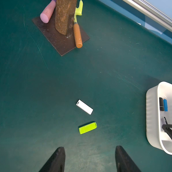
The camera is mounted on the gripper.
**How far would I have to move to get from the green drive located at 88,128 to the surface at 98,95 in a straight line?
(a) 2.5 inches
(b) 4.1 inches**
(b)

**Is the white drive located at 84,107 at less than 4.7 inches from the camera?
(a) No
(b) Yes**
(a)

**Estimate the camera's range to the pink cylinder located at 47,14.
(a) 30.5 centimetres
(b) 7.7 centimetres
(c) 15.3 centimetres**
(a)

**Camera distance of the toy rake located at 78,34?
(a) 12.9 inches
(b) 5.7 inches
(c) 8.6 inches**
(a)

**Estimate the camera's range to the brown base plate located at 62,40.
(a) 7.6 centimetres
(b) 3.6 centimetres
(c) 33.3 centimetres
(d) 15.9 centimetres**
(c)

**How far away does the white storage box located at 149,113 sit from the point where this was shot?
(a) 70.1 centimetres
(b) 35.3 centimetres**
(b)

